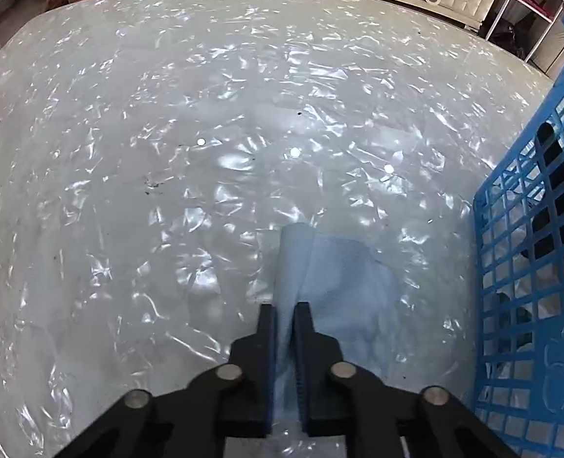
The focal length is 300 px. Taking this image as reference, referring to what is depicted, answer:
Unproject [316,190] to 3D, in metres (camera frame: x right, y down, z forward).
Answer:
(0.018, -0.020, 0.153)

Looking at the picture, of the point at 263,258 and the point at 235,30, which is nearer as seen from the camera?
the point at 263,258

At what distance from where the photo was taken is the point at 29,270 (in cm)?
12.7

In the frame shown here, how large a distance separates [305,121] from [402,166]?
0.207ft

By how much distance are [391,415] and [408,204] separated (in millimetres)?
122

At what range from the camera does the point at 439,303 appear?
13.5 centimetres

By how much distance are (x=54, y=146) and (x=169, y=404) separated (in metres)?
0.193

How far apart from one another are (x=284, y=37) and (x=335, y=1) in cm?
10.7

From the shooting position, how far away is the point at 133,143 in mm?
160

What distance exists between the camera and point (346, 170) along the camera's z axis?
15.9 cm

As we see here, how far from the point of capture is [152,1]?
0.787ft

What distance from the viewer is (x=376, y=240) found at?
14.5 centimetres

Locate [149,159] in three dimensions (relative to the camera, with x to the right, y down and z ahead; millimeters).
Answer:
(-75, -40, 156)

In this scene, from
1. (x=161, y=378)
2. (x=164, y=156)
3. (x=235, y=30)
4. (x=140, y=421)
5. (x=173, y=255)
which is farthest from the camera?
(x=235, y=30)

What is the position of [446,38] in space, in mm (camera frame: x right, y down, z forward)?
(175, -205, 238)

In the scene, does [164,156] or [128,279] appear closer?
[128,279]

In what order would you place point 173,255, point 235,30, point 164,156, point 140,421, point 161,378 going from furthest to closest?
point 235,30, point 164,156, point 173,255, point 161,378, point 140,421

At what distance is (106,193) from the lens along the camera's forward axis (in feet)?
0.482

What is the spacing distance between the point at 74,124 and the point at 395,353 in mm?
246

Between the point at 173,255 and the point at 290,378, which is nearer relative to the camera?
the point at 290,378

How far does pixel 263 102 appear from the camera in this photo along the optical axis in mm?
176

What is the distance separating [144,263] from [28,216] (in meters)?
0.098

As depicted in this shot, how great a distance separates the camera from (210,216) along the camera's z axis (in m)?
0.145
